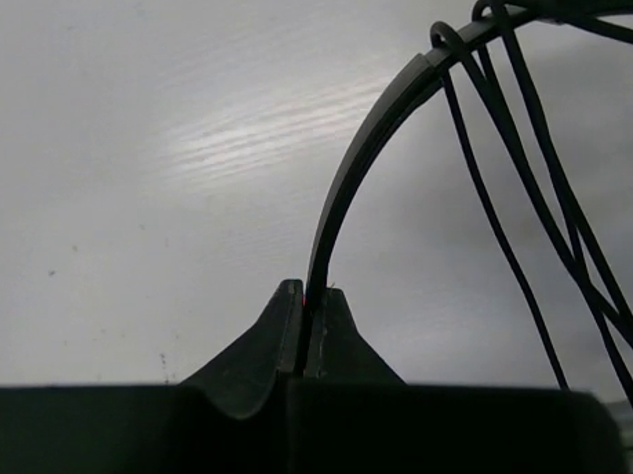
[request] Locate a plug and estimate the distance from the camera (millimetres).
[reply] The camera can't see the plug from here.
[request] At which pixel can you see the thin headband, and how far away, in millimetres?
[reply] (368,128), 115 mm
